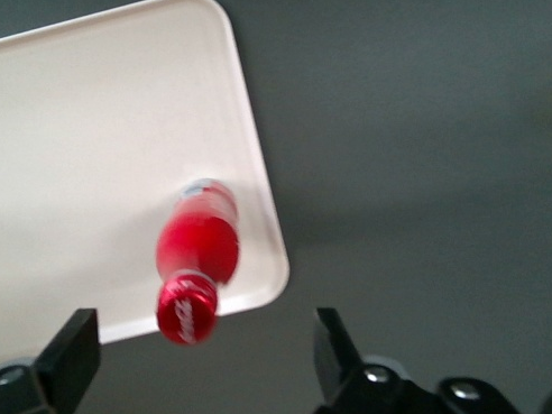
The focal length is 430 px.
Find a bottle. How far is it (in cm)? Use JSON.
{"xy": [195, 261], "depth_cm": 22.7}
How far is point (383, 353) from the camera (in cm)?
39.4
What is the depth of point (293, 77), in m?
0.353
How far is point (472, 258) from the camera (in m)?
0.382
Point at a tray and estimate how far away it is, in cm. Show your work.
Position in the image: (66, 161)
Edges: (32, 31), (109, 341)
Size in the image = √((109 − 32)² + (341 − 31)²) = 319 px
Physical size ≈ 26.8 cm
Distance from the camera = focal length × physical size ÷ size in the image = 430 × 26.8 ÷ 319 = 36.1 cm
